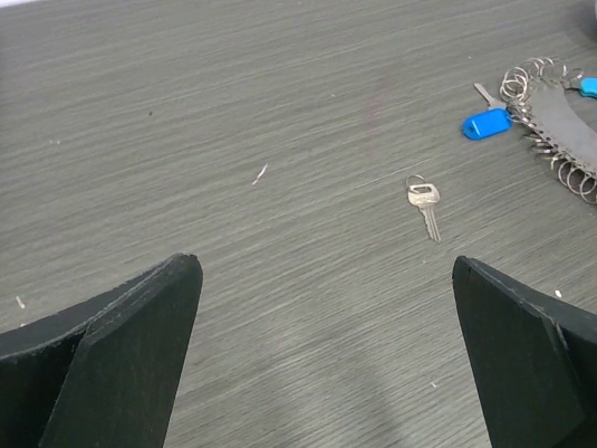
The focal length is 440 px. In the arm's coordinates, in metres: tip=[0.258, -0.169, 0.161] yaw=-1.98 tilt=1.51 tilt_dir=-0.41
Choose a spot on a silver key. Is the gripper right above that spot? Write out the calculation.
Silver key: pixel (423, 196)
Where the gripper would land: (321, 384)
Offset right in the picture ≈ 0.079 m
Offset up in the picture ≈ 0.142 m
Picture right, in the arm's axes = (cos(yaw), sin(yaw)) = (cos(-1.98), sin(-1.98)) = (-0.398, -0.917)
Picture up, in the arm's axes = (-sin(yaw), cos(yaw)) = (0.917, -0.398)
Move = offset right × picture right + offset up × picture up = 0.079 × (-0.398, -0.917) + 0.142 × (0.917, -0.398) = (0.099, -0.129) m
Goal = tip + move = (0.258, -0.169) + (0.099, -0.129) = (0.357, -0.298) m
Length of the move = √(0.099² + (-0.129)²) = 0.163 m
Lined up (within 0.02 m)? 0.163 ≥ 0.02, so no
